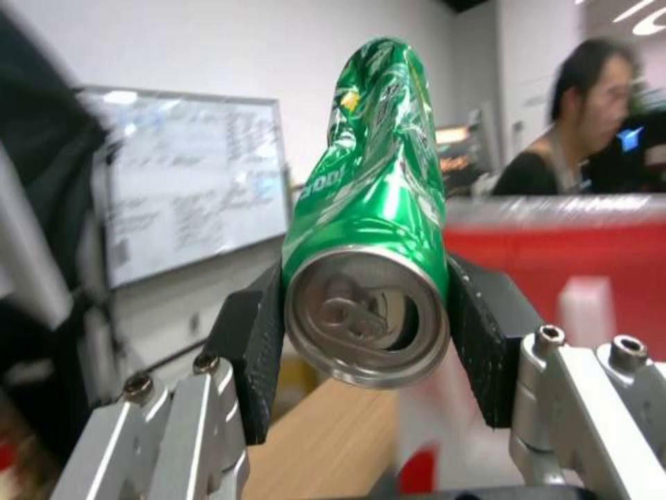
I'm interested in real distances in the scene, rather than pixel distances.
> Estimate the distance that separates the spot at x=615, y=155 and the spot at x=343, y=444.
About 1.71 meters
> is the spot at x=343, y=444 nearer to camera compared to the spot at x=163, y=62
Yes
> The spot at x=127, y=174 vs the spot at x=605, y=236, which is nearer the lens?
The spot at x=605, y=236
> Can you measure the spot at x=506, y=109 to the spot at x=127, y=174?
About 5.05 meters
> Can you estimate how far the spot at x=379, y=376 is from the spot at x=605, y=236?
About 0.22 meters
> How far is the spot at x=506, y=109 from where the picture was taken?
About 5.03 meters
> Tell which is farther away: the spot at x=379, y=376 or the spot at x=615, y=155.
The spot at x=615, y=155
